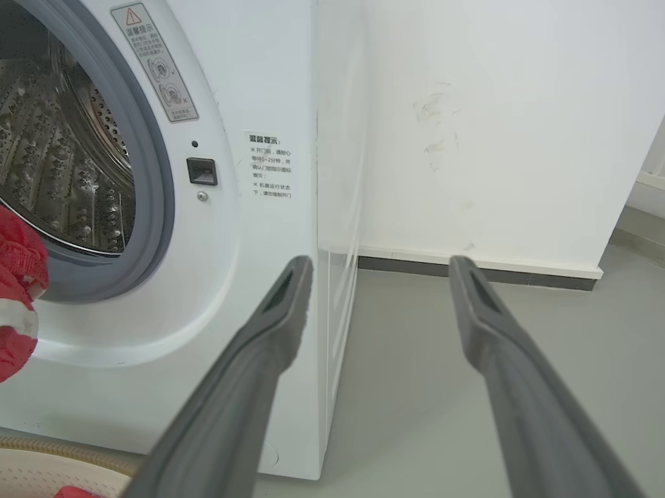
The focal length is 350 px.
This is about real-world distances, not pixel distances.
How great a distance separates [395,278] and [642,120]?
711 mm

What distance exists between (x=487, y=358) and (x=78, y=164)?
80.8 centimetres

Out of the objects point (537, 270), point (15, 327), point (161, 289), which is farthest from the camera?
point (537, 270)

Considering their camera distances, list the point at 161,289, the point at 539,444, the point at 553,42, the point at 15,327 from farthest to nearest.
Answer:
the point at 553,42
the point at 161,289
the point at 15,327
the point at 539,444

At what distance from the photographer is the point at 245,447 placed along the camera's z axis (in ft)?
0.214

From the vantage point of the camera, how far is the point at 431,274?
3.280 feet

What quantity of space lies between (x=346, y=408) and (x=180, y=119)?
0.555m

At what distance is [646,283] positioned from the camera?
0.934 meters

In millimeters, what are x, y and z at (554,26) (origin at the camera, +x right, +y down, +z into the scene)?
(457, -463, 653)

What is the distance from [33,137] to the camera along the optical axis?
640mm

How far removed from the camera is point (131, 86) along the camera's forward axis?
280 millimetres

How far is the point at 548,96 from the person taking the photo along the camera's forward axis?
28.23 inches

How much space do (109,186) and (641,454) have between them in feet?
3.474

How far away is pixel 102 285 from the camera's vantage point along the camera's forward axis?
39.7cm

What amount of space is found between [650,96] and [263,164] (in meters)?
0.898

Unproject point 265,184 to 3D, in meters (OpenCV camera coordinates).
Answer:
(-0.051, -0.051, 0.279)

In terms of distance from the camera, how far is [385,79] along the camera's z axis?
2.550 ft

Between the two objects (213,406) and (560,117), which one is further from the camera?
(560,117)

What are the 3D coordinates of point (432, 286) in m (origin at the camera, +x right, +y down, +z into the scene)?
(0.283, 0.104, 0.954)

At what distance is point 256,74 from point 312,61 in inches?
1.52

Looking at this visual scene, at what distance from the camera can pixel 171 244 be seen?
0.354m

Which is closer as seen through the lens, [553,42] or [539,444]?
[539,444]
